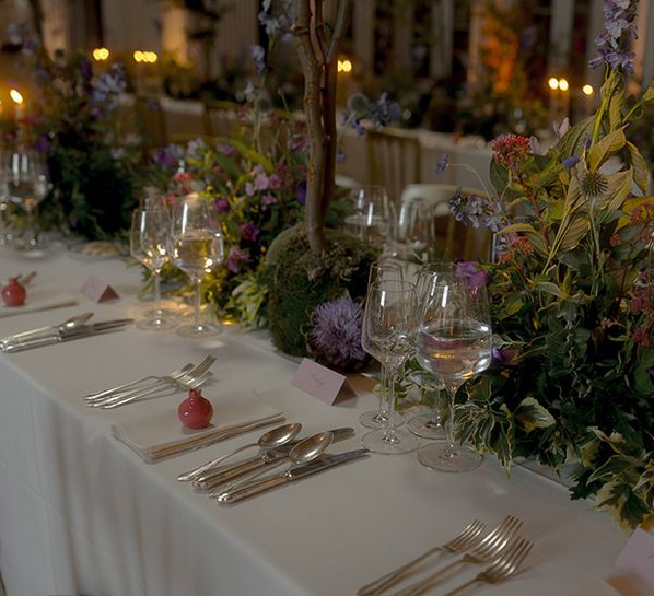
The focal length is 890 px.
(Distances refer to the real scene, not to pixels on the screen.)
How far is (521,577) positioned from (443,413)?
33 cm

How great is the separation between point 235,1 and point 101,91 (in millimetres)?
7534

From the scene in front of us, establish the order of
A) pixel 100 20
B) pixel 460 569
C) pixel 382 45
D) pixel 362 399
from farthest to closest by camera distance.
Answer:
1. pixel 100 20
2. pixel 382 45
3. pixel 362 399
4. pixel 460 569

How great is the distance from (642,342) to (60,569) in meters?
1.00

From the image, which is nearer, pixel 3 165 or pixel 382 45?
pixel 3 165

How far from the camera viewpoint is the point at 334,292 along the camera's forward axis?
1.54 metres

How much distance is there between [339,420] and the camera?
53.1 inches

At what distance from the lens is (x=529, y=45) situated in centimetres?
510

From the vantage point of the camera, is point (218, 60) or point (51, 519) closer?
point (51, 519)

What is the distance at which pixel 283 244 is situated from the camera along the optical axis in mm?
1640

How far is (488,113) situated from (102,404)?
3.71m

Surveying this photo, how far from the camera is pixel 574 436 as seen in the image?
1.10 metres

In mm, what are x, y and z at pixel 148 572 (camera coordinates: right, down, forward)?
(-248, 380, 1227)

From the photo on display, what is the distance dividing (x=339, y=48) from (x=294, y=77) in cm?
568

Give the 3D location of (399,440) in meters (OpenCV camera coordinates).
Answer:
(0.10, 0.20, 1.27)

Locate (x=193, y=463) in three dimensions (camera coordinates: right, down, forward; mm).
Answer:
(-183, 226, 1214)

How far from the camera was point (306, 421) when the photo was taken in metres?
1.34

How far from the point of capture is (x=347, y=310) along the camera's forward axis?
58.1 inches

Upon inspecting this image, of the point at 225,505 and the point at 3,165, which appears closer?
the point at 225,505

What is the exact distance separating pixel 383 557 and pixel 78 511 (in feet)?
1.98

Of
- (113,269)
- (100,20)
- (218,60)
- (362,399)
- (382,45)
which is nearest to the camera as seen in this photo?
(362,399)

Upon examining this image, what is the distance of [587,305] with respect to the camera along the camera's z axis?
3.58 ft

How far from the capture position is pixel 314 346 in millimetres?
1510
